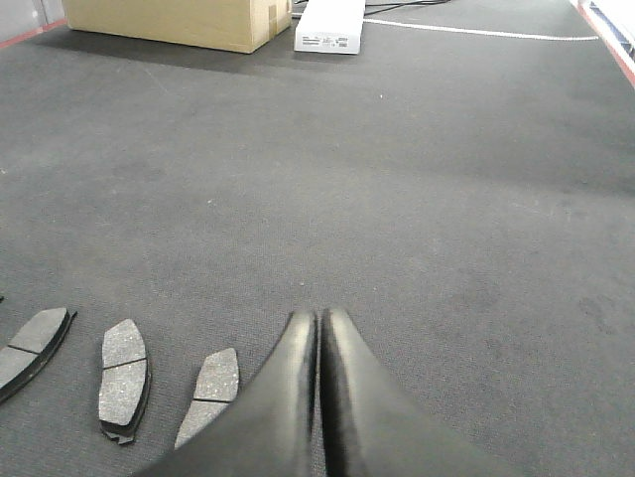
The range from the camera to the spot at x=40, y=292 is 46.9 centimetres.
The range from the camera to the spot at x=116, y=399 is 36.7 centimetres.
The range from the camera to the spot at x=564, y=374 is 40.6 centimetres.
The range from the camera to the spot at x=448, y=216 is 58.3 centimetres.
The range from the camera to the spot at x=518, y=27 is 125.5 centimetres.
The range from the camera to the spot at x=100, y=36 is 113.4 centimetres.
